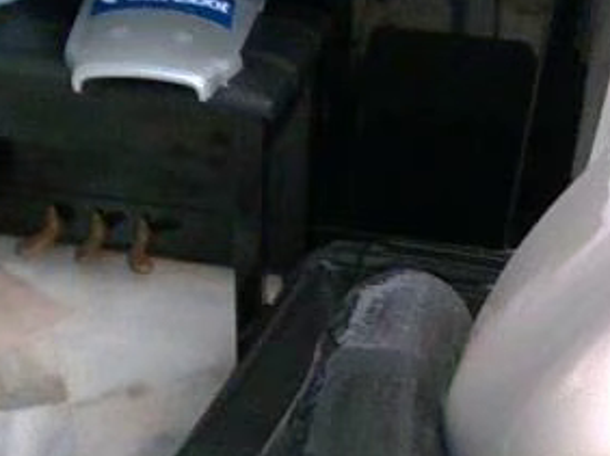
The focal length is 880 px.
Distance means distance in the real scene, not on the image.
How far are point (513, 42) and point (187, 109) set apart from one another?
0.435 meters

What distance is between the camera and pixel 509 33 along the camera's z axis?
1.045 metres

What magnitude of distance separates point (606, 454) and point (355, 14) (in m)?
1.055

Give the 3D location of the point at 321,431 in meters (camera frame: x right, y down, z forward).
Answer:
(0.001, 0.015, 0.062)

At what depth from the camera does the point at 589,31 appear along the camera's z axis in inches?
36.98

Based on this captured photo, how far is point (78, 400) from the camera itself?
3.681 feet

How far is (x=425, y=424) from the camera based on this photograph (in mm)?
63

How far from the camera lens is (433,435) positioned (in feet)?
0.205

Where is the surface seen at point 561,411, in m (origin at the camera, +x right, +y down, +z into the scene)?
(0.018, 0.013, 0.059)

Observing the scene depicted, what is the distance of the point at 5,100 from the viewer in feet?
2.928

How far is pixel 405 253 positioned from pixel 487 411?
39.45 inches

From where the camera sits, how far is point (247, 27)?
0.928 meters

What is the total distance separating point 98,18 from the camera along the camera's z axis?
2.952ft

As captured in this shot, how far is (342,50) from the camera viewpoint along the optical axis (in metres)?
1.104

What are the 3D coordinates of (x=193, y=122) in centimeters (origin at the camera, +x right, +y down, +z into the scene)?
(-10.3, -10.1, 85.5)
